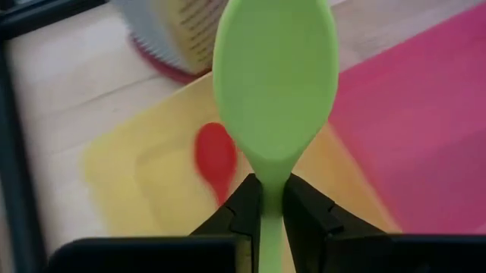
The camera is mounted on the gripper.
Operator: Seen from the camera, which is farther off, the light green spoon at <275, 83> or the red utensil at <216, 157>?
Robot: the red utensil
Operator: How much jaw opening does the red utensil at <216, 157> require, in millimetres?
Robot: 42 millimetres
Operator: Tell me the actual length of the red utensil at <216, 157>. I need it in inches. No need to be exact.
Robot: 3 inches
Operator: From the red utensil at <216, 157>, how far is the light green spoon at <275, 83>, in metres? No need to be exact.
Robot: 0.17 metres
